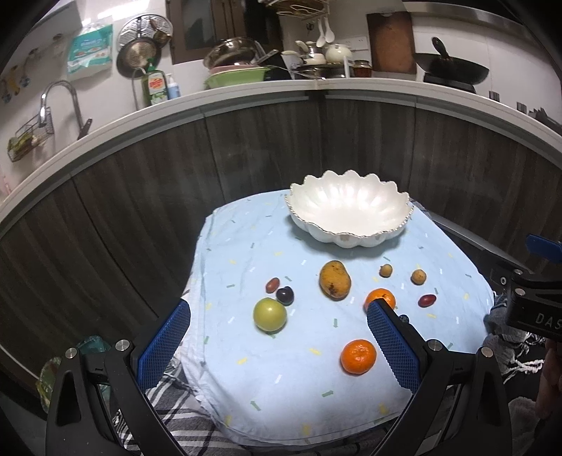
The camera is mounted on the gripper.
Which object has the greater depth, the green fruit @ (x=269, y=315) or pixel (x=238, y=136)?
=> pixel (x=238, y=136)
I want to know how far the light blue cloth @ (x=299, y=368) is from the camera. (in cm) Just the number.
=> 24.3
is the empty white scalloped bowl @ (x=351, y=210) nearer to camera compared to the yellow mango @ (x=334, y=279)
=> No.
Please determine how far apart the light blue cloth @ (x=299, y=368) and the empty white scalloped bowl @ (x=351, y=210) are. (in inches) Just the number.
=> 15.4
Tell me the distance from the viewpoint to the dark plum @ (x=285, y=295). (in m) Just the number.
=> 0.324
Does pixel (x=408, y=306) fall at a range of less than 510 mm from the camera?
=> Yes.
